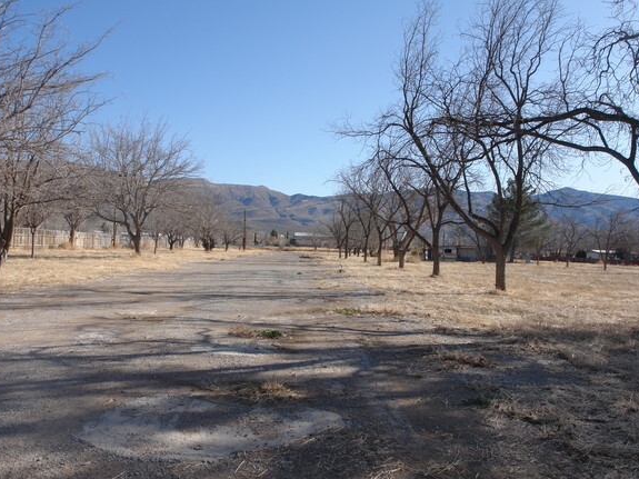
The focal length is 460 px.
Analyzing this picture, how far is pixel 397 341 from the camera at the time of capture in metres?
6.61

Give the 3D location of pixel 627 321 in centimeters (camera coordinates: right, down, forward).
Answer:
(636, 170, 952)

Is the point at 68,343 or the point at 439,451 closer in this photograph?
the point at 439,451

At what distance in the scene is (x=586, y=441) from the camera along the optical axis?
3.16m

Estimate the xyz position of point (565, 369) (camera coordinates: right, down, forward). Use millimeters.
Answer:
(2777, 1471, 5202)

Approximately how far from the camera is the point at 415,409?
3.80 m

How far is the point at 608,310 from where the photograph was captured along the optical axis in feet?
38.2

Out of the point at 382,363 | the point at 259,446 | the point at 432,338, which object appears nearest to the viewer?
the point at 259,446

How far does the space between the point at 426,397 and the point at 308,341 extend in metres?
2.57

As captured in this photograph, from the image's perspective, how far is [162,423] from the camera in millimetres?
3299

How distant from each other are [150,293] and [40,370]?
7872 mm

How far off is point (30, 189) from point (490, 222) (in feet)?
51.5

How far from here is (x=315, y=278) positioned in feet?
67.5

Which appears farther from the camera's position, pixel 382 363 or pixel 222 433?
pixel 382 363

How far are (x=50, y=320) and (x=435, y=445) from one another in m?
6.83

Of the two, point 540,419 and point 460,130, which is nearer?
point 540,419

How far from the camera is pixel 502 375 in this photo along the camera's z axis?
4.89 meters

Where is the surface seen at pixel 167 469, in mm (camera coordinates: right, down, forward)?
(-884, 1336, 2641)

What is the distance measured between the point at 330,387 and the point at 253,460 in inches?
63.4

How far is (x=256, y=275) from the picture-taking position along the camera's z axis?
21.4m

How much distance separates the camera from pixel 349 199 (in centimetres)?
5133

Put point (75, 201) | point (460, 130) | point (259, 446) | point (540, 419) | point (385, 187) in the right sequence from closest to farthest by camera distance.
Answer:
1. point (259, 446)
2. point (540, 419)
3. point (460, 130)
4. point (75, 201)
5. point (385, 187)

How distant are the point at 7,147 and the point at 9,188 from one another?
23.2ft
